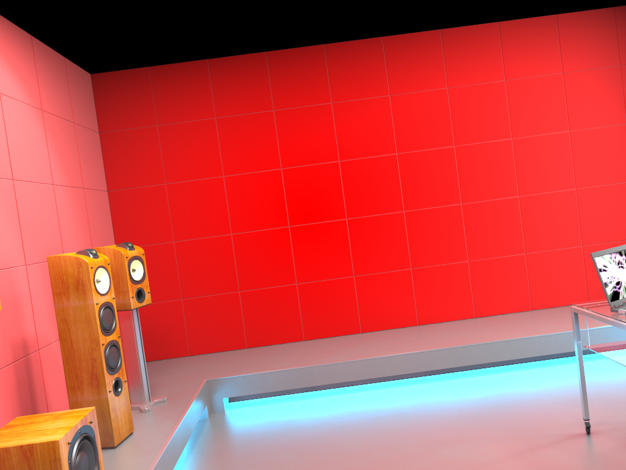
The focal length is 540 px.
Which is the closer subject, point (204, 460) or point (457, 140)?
point (204, 460)

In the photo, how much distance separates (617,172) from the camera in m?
4.69

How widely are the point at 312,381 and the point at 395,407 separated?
2.11 ft

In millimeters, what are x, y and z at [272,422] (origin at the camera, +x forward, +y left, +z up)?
(3584, 265, -1239)

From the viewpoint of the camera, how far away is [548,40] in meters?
4.64

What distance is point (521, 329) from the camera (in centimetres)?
414

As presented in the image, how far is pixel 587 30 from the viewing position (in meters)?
4.64

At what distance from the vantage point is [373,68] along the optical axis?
182 inches

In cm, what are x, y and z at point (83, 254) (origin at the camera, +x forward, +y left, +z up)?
(286, 121, -10)

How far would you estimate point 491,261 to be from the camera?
4699 mm

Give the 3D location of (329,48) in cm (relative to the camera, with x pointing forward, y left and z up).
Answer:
(461, -14, 159)

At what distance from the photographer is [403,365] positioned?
3.91m

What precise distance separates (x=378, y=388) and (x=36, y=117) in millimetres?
2994

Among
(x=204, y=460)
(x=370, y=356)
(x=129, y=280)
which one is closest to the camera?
(x=204, y=460)

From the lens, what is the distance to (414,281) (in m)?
4.70

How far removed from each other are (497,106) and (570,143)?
71cm

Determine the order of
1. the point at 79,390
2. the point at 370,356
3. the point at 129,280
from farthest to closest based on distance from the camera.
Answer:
the point at 370,356, the point at 129,280, the point at 79,390

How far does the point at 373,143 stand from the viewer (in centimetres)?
465

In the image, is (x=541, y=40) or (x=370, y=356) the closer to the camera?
(x=370, y=356)

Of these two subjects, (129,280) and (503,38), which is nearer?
(129,280)

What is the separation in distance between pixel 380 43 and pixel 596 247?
257 cm

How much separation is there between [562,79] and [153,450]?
4264mm

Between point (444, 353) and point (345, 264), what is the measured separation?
118cm
